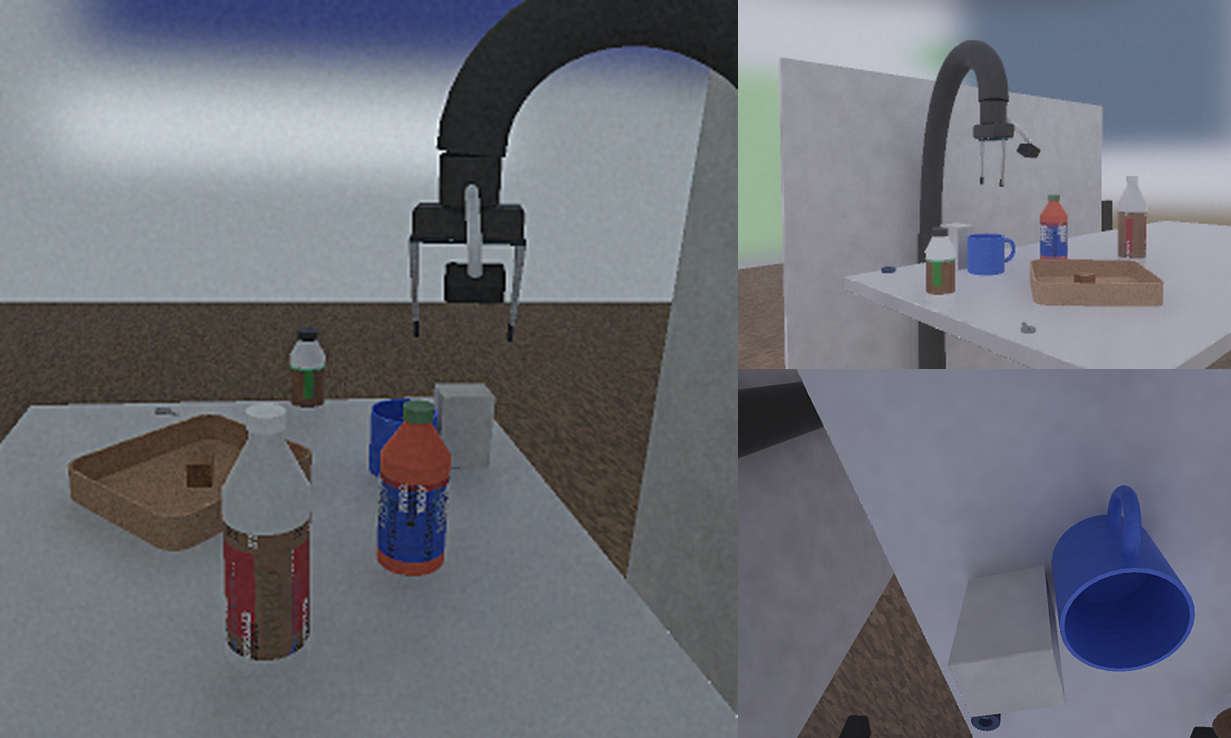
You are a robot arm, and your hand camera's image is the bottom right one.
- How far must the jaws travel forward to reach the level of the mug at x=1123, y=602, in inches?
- 7.1 inches
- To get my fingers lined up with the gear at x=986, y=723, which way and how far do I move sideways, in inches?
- Left by 1.3 inches
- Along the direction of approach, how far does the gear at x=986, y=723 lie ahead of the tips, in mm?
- 194 millimetres
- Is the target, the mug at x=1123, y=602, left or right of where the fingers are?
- Right
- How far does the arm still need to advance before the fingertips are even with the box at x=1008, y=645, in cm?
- 10.3 centimetres
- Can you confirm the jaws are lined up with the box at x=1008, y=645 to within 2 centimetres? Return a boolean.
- False
